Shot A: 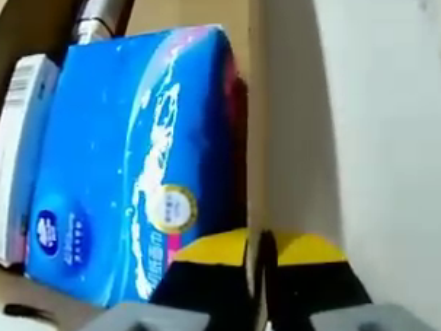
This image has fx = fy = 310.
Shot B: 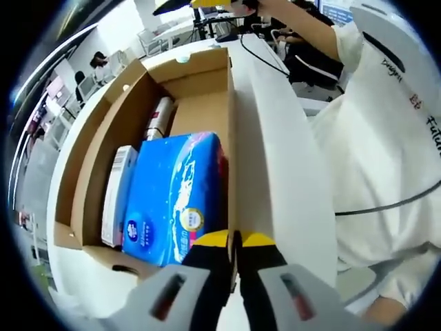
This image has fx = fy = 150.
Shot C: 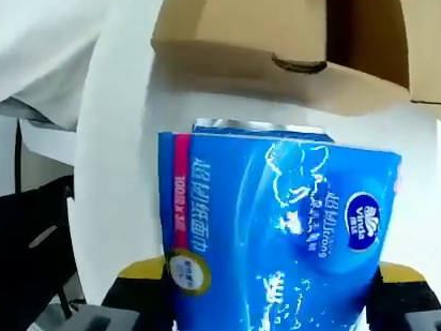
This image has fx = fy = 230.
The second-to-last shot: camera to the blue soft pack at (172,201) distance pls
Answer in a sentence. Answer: The depth is 12.2 centimeters.
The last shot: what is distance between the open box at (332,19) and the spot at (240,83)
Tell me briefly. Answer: Roughly 13.9 centimeters.
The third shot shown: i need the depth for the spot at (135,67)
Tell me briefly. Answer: Maybe 19.5 centimeters.
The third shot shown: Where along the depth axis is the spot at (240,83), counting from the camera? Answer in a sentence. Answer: It's roughly 15.2 centimeters from the lens.
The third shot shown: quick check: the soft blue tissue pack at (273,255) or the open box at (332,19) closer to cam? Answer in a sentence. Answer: That would be the soft blue tissue pack.
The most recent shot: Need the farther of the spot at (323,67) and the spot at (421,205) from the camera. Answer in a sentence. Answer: The spot at (421,205) is the more distant one.
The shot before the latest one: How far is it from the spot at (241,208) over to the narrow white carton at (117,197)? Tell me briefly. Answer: Roughly 14.6 centimeters.
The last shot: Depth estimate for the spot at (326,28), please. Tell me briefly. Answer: Approximately 18.0 centimeters.
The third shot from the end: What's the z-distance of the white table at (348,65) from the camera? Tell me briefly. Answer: About 17.7 centimeters.
